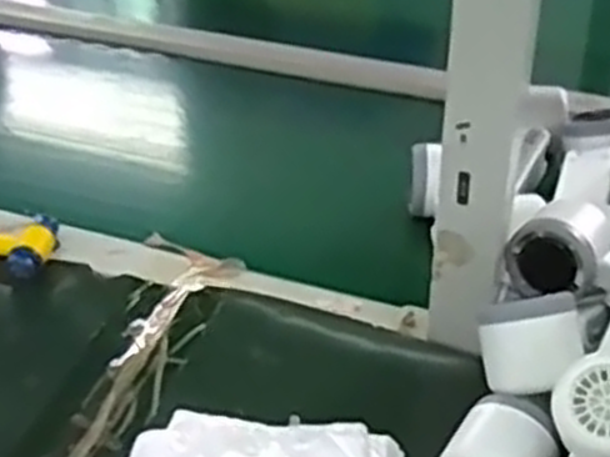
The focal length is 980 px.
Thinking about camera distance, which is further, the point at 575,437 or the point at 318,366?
the point at 318,366

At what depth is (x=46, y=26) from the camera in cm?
111.6

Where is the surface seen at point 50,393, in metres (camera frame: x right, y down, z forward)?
(-0.170, 0.111, 0.655)

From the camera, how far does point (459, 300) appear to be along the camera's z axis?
63.6cm

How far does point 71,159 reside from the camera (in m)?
2.892

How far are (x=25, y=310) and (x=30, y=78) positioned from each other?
223.1 cm

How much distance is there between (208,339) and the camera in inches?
26.41

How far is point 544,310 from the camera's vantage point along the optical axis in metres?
0.567

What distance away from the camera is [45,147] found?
2.844 m

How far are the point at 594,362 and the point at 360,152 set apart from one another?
7.509 feet

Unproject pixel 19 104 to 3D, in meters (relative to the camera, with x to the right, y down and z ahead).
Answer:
(-0.807, -0.351, 2.789)

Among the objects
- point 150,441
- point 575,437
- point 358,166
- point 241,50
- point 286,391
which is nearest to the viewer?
point 575,437

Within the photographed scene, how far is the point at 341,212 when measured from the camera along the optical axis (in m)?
2.824

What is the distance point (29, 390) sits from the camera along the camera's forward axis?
2.163 feet

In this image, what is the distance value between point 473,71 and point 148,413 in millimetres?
294

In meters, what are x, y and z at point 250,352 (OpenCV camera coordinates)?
(-0.036, 0.083, 0.658)

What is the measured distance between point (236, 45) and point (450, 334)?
1.666ft

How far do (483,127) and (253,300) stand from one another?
0.215m

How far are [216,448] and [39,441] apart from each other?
5.24 inches

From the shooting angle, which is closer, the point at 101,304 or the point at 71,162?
the point at 101,304

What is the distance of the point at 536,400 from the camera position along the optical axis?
55.3 cm

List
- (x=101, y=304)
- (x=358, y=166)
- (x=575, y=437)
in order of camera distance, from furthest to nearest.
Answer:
1. (x=358, y=166)
2. (x=101, y=304)
3. (x=575, y=437)
